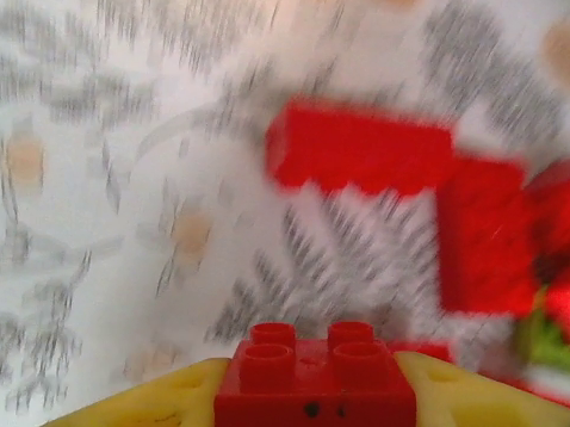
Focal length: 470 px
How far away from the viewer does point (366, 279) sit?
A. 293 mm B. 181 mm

B

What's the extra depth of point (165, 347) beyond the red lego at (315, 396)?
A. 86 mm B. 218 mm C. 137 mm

A

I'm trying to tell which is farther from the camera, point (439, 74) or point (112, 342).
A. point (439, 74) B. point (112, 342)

A

